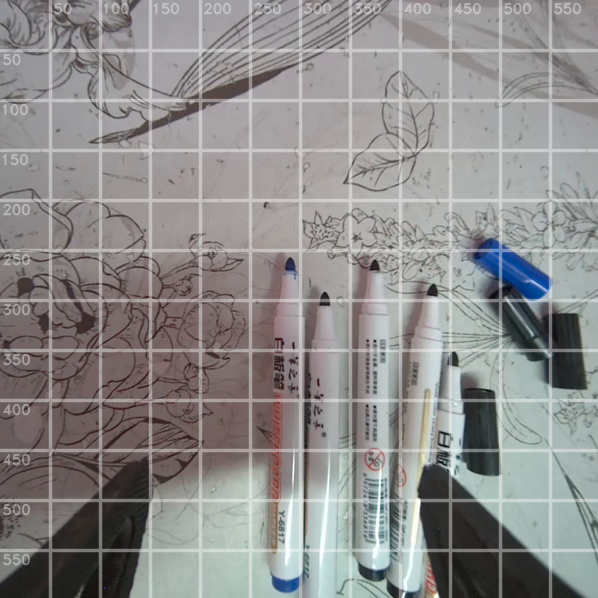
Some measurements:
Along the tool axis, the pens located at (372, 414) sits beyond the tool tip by 4.6 centimetres.
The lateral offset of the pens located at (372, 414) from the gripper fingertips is 4.0 centimetres to the right.
